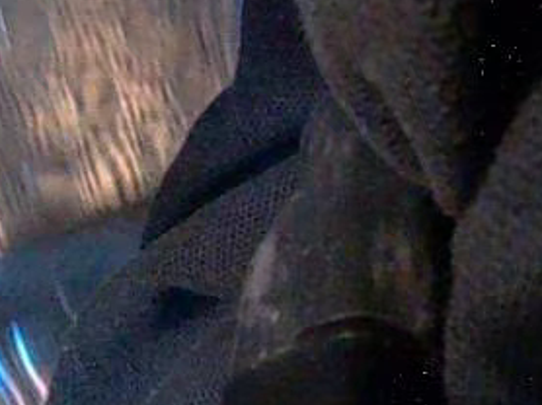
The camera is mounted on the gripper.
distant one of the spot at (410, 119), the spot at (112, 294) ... The spot at (112, 294).
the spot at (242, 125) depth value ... 11.5 centimetres.
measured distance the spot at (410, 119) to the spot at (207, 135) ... 6.9 centimetres.
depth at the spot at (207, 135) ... 12.1 centimetres.
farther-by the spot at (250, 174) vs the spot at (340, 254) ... 5.2 centimetres.
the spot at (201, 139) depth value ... 12.2 centimetres.
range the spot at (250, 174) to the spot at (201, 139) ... 1.3 centimetres.
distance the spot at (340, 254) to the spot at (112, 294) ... 6.5 centimetres.
